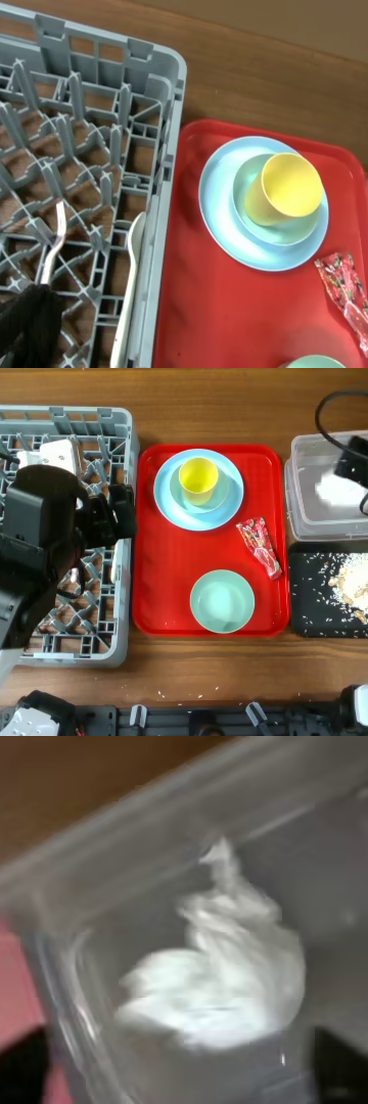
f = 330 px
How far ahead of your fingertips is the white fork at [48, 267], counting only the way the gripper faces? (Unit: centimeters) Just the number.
19.2
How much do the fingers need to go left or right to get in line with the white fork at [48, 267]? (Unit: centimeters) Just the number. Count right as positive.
-17.3
